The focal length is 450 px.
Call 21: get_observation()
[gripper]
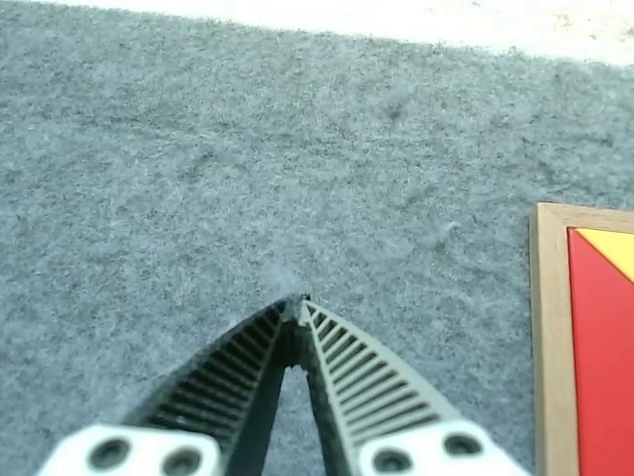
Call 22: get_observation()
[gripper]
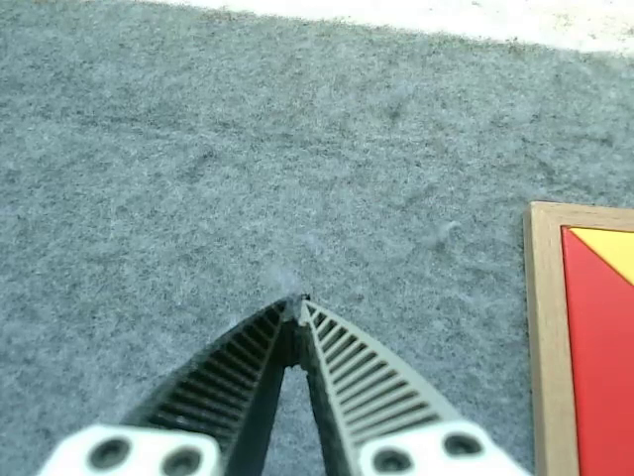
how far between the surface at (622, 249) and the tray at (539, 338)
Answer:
Roughly 4.5 cm
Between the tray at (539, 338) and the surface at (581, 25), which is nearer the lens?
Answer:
The tray at (539, 338)
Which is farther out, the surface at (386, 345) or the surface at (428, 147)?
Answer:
The surface at (428, 147)
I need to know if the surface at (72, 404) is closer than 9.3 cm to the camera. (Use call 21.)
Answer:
No
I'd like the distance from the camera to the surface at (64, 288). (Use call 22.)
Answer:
Roughly 18.0 cm
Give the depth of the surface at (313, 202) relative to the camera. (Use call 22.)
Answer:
Roughly 18.7 cm
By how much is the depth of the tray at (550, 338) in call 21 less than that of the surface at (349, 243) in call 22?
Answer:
2.7 cm
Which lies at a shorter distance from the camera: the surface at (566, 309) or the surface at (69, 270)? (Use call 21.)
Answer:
The surface at (566, 309)
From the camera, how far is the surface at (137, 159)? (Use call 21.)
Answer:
Roughly 20.2 cm
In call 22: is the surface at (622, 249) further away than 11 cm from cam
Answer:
Yes
